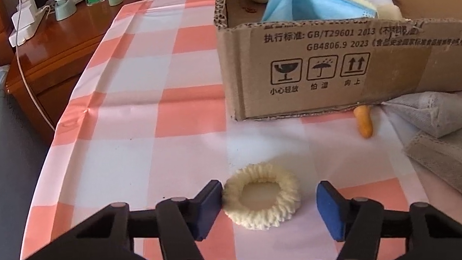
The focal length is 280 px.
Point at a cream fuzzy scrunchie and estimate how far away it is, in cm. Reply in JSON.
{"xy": [262, 219], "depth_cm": 13.9}
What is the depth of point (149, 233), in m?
0.08
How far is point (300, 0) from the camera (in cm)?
22.4
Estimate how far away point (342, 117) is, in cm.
20.4
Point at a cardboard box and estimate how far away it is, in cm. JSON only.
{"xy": [293, 68], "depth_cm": 17.0}
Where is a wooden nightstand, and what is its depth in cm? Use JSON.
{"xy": [54, 58], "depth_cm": 37.1}
